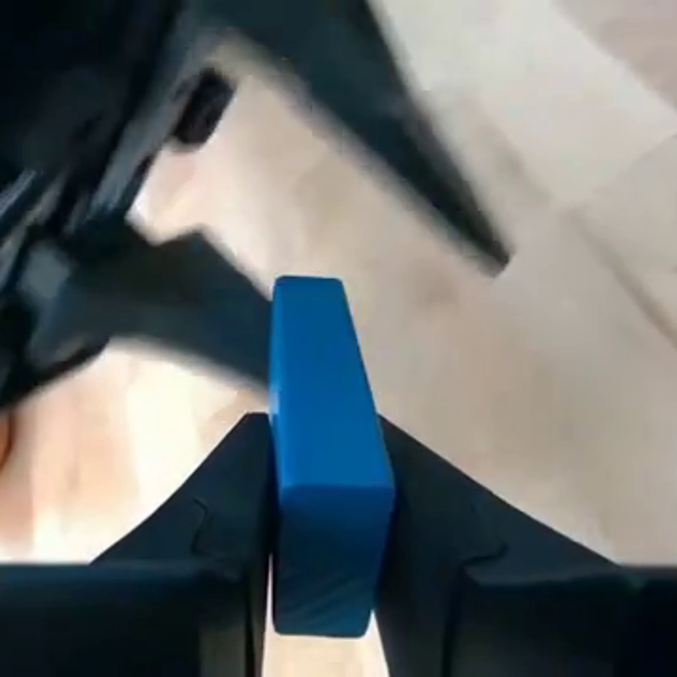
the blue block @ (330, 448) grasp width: 1.4 centimetres.
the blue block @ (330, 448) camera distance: 7.7 centimetres.
